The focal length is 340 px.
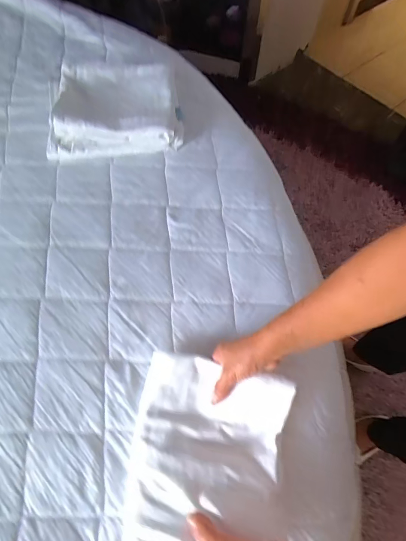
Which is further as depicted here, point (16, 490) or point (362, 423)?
point (362, 423)

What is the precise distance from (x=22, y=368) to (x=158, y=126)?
1.657ft

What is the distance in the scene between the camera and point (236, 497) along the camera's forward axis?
430 mm

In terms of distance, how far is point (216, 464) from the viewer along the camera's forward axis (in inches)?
17.80

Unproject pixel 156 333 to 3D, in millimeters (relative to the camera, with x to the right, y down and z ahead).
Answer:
(-76, 103, 554)

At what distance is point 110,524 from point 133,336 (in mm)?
250

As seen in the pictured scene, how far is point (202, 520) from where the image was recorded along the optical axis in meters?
0.409

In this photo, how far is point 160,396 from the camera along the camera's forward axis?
487 mm

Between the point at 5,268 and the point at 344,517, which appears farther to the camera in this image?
the point at 5,268

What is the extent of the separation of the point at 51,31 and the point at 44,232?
638 mm

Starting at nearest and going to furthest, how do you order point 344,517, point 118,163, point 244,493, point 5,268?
1. point 244,493
2. point 344,517
3. point 5,268
4. point 118,163

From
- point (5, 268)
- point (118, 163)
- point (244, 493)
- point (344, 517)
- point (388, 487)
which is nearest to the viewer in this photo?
point (244, 493)

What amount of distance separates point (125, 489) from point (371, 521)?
2.484ft

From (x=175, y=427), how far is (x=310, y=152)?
1204mm

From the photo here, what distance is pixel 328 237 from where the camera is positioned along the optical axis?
49.06 inches

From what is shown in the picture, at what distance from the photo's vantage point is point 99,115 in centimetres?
67.8

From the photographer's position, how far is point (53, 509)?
1.463 feet

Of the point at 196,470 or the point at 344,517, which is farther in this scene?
the point at 344,517

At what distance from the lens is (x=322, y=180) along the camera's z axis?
1.349 metres

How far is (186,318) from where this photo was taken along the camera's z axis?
0.567 metres

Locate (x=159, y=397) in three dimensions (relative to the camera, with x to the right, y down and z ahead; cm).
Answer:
(-6.3, 18.2, 48.7)

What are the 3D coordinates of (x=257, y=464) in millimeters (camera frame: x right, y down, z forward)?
(73, 262, 459)

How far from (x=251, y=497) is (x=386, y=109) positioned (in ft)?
5.599
